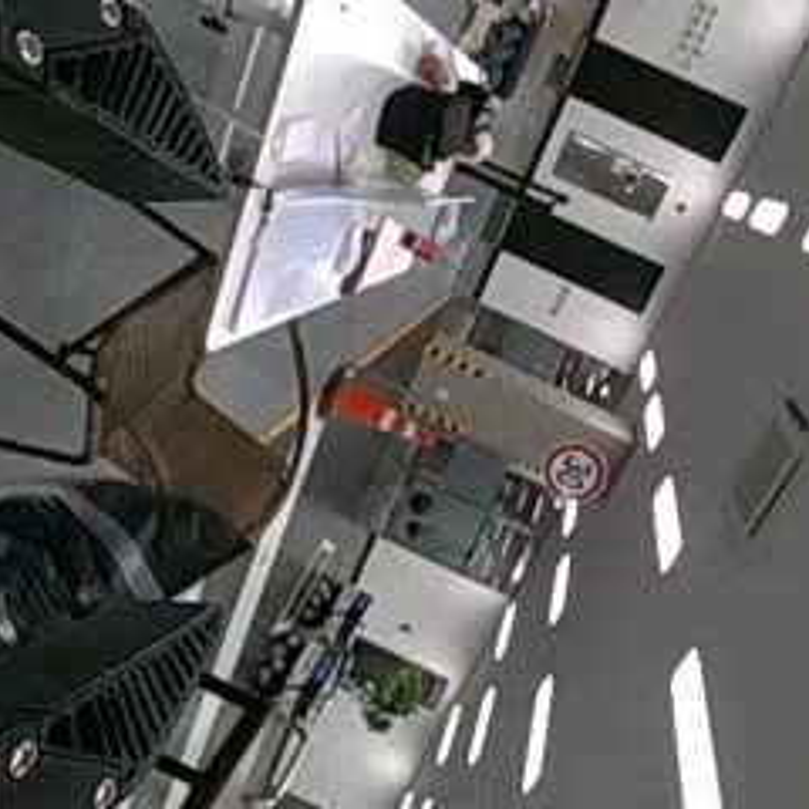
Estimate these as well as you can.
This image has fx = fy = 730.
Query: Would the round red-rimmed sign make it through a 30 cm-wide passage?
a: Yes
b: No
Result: b
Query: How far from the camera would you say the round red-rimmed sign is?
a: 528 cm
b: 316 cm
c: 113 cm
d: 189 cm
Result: a
